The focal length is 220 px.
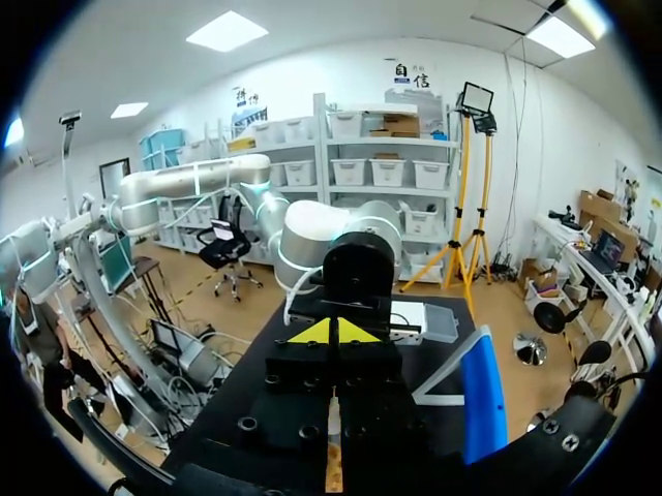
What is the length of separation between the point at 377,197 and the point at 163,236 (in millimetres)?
3766

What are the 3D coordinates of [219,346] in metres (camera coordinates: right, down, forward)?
(-0.909, 0.831, 1.398)

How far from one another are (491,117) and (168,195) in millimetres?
2070

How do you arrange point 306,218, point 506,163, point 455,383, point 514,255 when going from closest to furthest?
point 306,218 < point 455,383 < point 506,163 < point 514,255

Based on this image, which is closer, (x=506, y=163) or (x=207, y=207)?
(x=506, y=163)

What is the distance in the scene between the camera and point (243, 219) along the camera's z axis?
2263mm

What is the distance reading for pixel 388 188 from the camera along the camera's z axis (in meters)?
1.740

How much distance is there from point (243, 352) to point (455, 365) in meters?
1.523

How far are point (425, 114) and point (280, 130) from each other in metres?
1.448

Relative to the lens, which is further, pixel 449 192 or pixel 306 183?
pixel 306 183

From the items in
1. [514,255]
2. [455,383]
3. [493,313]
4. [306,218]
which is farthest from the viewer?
[514,255]

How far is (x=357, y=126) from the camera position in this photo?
1.624 metres

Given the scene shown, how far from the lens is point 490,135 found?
133.2 centimetres

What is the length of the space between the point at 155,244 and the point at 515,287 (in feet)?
19.526

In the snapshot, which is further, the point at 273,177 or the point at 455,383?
the point at 273,177

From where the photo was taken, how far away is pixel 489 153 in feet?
4.613

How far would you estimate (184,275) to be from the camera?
2370mm

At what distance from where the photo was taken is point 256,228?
7.546ft

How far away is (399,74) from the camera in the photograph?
1.696 meters

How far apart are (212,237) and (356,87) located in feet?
8.036

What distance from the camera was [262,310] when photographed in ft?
5.974

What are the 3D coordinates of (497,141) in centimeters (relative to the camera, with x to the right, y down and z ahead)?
(168.8, -104.5, 163.6)

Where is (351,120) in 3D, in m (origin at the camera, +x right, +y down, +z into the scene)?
(0.130, -0.997, 1.607)
